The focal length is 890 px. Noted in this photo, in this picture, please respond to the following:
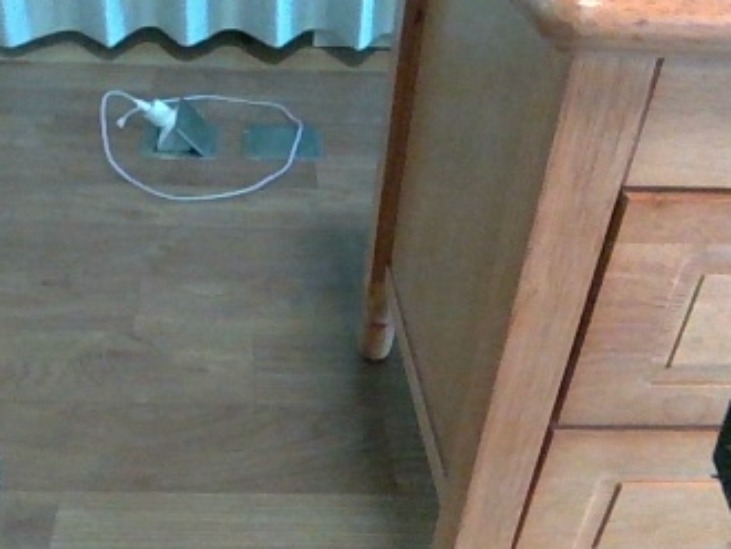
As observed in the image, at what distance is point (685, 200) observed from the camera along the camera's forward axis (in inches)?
16.66

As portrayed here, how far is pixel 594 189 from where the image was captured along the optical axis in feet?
1.349

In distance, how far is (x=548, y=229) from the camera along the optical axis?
0.420m

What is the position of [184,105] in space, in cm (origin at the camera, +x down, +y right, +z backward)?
(-27.1, -28.9, -138.5)

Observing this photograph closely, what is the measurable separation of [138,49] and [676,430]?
1.348 metres

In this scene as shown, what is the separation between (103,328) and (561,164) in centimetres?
67.3

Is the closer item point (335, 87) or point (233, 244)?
point (233, 244)

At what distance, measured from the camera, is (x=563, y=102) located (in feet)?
1.259

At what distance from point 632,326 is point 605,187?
0.288 ft

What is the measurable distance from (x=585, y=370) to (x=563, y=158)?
0.130 metres

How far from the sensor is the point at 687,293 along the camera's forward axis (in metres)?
0.455

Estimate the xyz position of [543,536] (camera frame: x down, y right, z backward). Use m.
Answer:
(0.160, 0.107, -0.557)

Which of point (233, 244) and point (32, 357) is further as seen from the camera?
point (233, 244)

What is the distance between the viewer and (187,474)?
2.601 ft

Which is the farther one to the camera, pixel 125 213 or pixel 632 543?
pixel 125 213

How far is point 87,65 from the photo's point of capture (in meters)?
1.539

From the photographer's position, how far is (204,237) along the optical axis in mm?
1113
